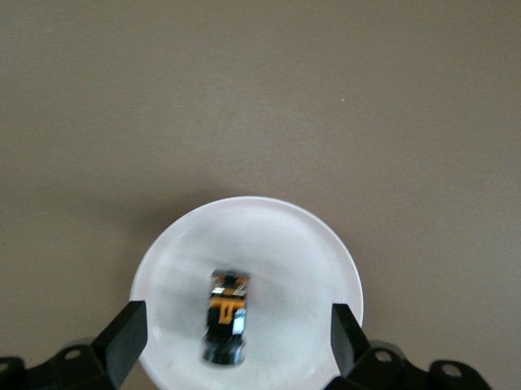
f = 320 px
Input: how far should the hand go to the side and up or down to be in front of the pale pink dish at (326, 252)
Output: right by 63 millimetres, up by 4 millimetres
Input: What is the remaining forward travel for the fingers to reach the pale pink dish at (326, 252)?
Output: about 91 millimetres
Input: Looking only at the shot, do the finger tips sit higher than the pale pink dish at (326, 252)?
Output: no
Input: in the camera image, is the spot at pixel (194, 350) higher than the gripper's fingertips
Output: no
